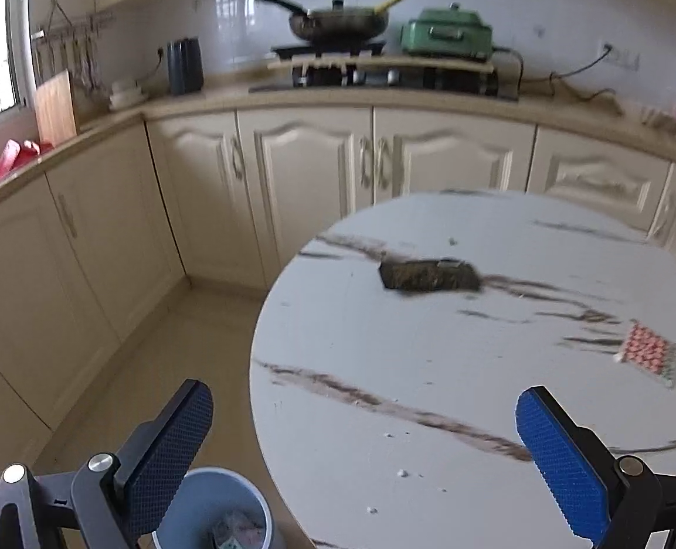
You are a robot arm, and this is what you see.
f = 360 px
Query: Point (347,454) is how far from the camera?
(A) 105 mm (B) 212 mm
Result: B
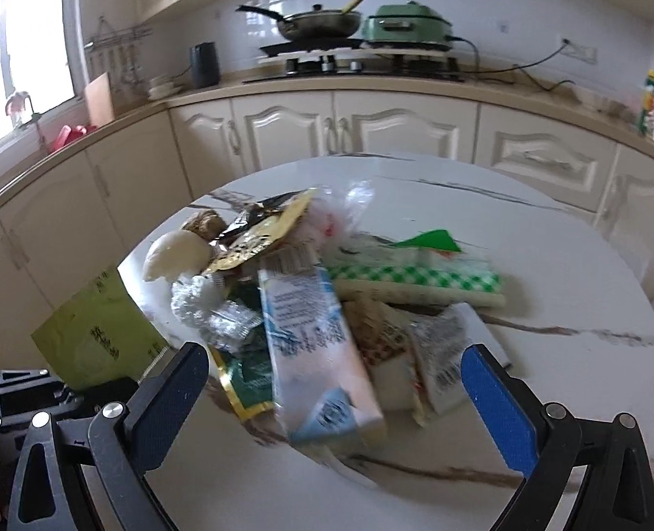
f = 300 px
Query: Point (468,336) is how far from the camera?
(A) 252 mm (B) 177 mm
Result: B
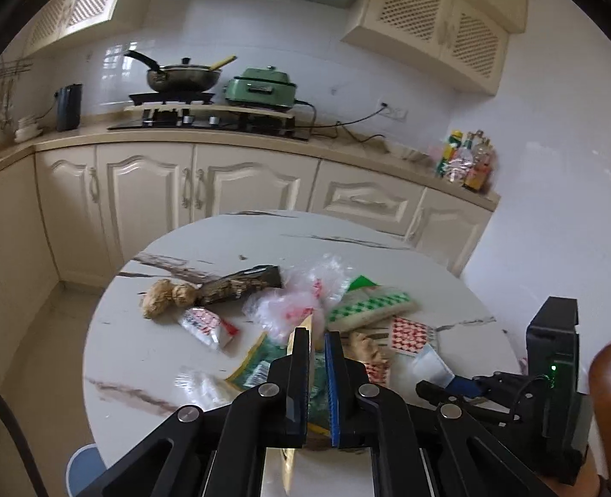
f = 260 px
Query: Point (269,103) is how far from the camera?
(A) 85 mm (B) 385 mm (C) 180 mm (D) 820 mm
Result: D
